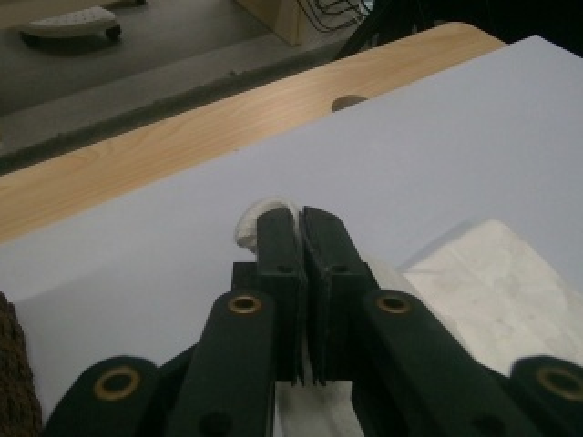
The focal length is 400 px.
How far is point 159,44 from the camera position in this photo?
1.544 metres

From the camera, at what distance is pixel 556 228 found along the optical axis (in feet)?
0.998

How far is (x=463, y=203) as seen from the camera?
315 millimetres

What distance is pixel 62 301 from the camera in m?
0.242

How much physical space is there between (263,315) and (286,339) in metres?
0.015

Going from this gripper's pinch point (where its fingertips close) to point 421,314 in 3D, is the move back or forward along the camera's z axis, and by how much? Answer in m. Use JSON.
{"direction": "back", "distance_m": 0.041}

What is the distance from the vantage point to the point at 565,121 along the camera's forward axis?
0.387 meters

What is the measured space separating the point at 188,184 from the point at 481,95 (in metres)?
0.301

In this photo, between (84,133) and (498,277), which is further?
(84,133)

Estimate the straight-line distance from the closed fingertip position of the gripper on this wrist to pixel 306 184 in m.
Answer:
0.207

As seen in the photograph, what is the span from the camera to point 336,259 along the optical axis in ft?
0.282

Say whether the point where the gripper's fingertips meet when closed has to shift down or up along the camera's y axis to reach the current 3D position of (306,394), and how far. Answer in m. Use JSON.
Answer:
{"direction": "down", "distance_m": 0.034}

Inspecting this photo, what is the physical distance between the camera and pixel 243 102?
41.1 cm

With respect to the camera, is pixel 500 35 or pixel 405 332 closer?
pixel 405 332

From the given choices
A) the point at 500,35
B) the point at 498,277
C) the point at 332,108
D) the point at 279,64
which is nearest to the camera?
the point at 498,277

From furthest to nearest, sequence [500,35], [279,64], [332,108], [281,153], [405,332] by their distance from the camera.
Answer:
[279,64], [500,35], [332,108], [281,153], [405,332]

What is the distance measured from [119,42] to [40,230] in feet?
5.086

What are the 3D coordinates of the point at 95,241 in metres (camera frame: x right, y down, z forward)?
(-0.141, 0.016, 0.271)

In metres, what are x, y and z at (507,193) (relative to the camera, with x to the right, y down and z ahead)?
(0.168, -0.019, 0.324)

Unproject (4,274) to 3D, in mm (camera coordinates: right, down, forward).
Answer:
(-196, 38, 251)

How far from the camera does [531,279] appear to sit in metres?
0.266

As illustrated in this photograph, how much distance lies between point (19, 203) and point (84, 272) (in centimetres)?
11.6

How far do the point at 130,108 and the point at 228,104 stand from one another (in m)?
1.049

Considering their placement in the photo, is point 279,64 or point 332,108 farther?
point 279,64

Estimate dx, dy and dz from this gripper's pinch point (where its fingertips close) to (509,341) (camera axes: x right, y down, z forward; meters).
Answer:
(0.125, 0.065, 0.126)

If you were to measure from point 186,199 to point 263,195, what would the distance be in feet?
0.195

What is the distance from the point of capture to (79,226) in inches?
10.96
